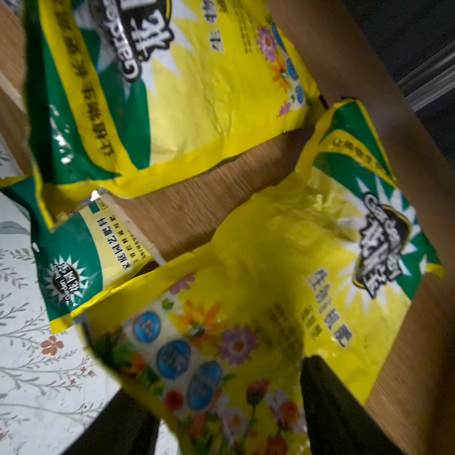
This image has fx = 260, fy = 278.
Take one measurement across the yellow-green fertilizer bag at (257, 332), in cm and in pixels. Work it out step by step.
Actual size ≈ 13.3 cm
Edge pixels: (157, 415), (411, 205)
Size in the image = √((411 - 157)² + (415 - 205)²) = 330 px
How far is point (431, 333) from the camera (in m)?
0.17
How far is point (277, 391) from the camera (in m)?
0.08
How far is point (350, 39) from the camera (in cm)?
21.4
